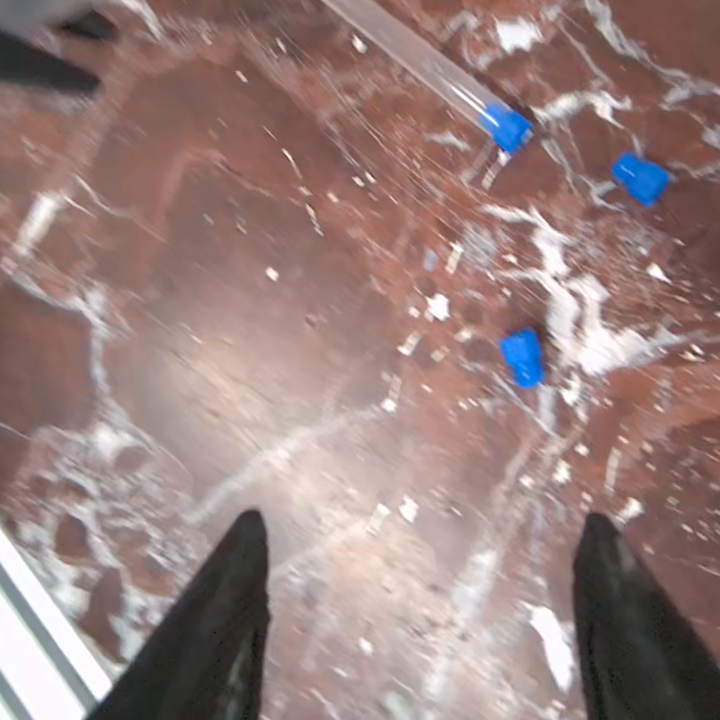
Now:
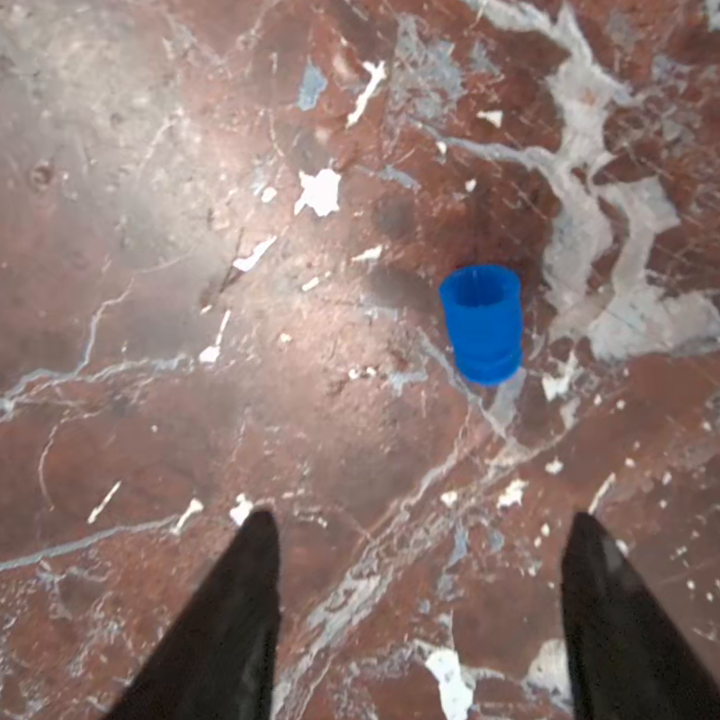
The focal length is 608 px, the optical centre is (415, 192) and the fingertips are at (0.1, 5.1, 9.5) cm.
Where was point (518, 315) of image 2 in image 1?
[541, 355]
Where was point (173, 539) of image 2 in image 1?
[369, 537]
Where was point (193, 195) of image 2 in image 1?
[380, 319]
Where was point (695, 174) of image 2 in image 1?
[609, 269]
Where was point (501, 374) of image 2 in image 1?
[539, 391]
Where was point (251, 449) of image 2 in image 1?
[412, 464]
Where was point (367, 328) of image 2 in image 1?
[466, 376]
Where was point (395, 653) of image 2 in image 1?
[511, 617]
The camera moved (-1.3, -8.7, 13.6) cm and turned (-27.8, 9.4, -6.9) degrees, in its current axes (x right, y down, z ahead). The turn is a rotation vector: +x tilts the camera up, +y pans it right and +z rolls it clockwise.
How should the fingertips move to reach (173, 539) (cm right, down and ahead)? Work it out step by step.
Match in image 1: (369, 537)
Lens distortion: small
Without the rotation = (369, 537) rotated by (27.8, -9.4, 6.9) degrees = (257, 203)
Shift in y = 203 - 539 = -336 px
Pixels from centre = 203 - 192 = 11 px
Depth = (focal length · move down - pixels from centre · move ahead) / shift = (608 · (-8.7) - 11 · 13.6) / (-336) = (-5289.6 - 149.6) / (-336) = -5439.2 / (-336) = 16.2 cm
Right of the camera ≈ -6.4 cm
Down from the camera ≈ 8.6 cm
From the fingertips = (right, down, depth) - fingertips = (-6.4, 8.6, 16.2) - (0.1, 5.1, 9.5) = (-6.5, 3.5, 6.7) cm
If I closed now, would that point be between the fingertips? no
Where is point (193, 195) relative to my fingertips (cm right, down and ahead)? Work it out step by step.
Match in image 1: (380, 319)
Lens distortion: small, but non-square pixels can throw off triangulation
Depth ≈ 13.0 cm
Right of the camera = (x - centre x) · depth / focal length = (193 - 415) · 13.0 / 608 = -4.7 cm
Down from the camera = (y - centre y) · depth / focal length = (195 - 192) · 13.0 / 608 = 0.1 cm
From the fingertips = (right, down, depth) - fingertips = (-4.7, 0.1, 13.0) - (0.1, 5.1, 9.5) = (-4.8, -5.0, 3.5) cm
If I closed now, would that point be between the fingertips? no
